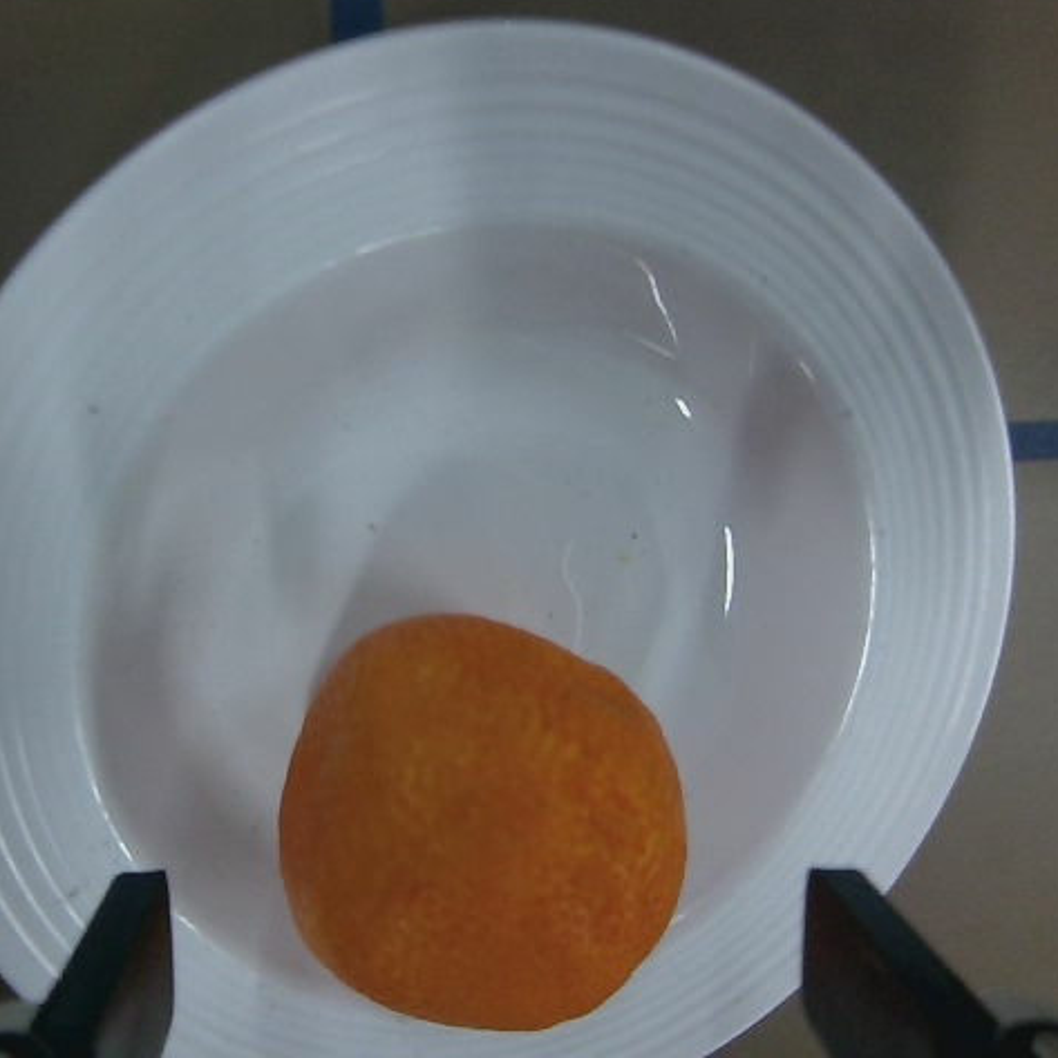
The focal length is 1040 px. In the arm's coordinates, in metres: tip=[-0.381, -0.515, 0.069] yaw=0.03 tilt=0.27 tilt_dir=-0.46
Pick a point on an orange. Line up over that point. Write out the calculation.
Orange: pixel (484, 833)
Going straight down, the gripper lands at: (458, 861)
Offset right in the image ≈ 0.005 m
Offset up in the image ≈ 0.004 m
Image right, in the arm's axes = (cos(yaw), sin(yaw)) = (cos(0.03), sin(0.03)) = (1.000, 0.030)
Image up, in the arm's axes = (-sin(yaw), cos(yaw)) = (-0.030, 1.000)
Move = offset right × image right + offset up × image up = 0.005 × (1.000, 0.030) + 0.004 × (-0.030, 1.000) = (0.005, 0.004) m
Target = tip + move = (-0.381, -0.515) + (0.005, 0.004) = (-0.376, -0.511) m
Length of the move = √(0.005² + 0.004²) = 0.006 m
Lined up before the move (within 0.02 m)? 0.006 < 0.02, so yes
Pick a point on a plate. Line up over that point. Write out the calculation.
Plate: pixel (529, 325)
Going straight down, the gripper lands at: (458, 861)
Offset right in the image ≈ 0.029 m
Offset up in the image ≈ 0.083 m
Image right, in the arm's axes = (cos(yaw), sin(yaw)) = (cos(0.03), sin(0.03)) = (1.000, 0.030)
Image up, in the arm's axes = (-sin(yaw), cos(yaw)) = (-0.030, 1.000)
Move = offset right × image right + offset up × image up = 0.029 × (1.000, 0.030) + 0.083 × (-0.030, 1.000) = (0.027, 0.084) m
Target = tip + move = (-0.381, -0.515) + (0.027, 0.084) = (-0.354, -0.431) m
Length of the move = √(0.027² + 0.084²) = 0.088 m
Lined up before the move (within 0.02 m)? 0.088 ≥ 0.02, so no
